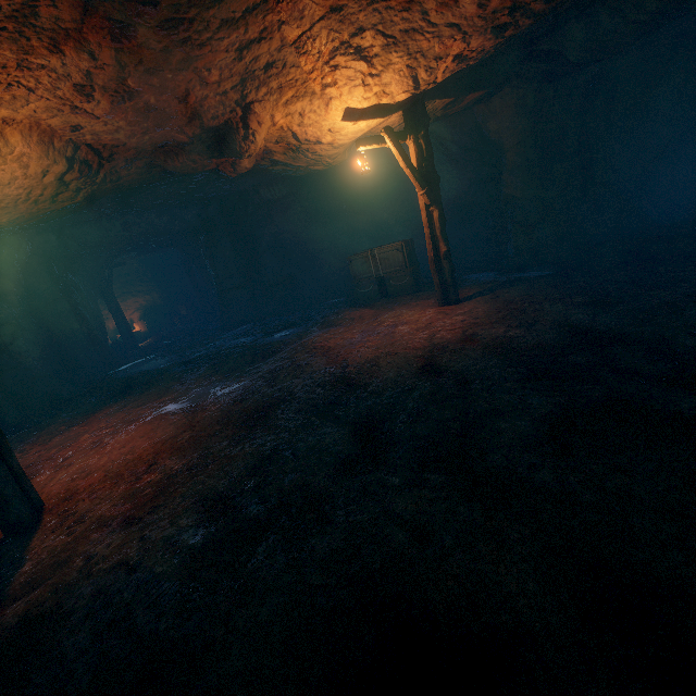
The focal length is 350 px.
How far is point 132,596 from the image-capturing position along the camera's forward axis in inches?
107

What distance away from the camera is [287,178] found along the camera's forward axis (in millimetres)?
13484

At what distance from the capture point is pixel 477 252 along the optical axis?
1347 centimetres

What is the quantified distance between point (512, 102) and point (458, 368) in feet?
28.2

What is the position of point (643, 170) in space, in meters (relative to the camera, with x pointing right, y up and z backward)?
(10.67, 6.42, -12.57)

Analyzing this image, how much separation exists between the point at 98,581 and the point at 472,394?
13.6 feet

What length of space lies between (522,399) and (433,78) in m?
6.47

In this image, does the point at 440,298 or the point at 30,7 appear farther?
the point at 440,298

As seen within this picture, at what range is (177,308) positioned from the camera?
2270 cm

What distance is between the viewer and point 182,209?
43.9 feet

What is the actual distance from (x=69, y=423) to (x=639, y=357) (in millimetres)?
10579

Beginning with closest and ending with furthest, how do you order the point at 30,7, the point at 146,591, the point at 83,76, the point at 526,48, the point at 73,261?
1. the point at 146,591
2. the point at 30,7
3. the point at 83,76
4. the point at 526,48
5. the point at 73,261

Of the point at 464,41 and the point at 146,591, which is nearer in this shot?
the point at 146,591

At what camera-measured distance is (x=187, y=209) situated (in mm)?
13484

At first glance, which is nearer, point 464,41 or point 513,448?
point 513,448

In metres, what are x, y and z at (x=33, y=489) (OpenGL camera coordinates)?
(-4.12, -1.86, -4.55)

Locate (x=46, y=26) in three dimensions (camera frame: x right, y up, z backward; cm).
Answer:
(-342, 364, -394)

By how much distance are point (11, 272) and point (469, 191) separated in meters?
15.3

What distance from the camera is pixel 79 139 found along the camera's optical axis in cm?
652

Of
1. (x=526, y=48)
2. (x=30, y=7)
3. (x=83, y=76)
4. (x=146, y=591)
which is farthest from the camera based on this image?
(x=526, y=48)

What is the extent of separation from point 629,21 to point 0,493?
12.8 m

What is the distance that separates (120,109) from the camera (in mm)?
5699

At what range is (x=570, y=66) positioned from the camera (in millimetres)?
8273
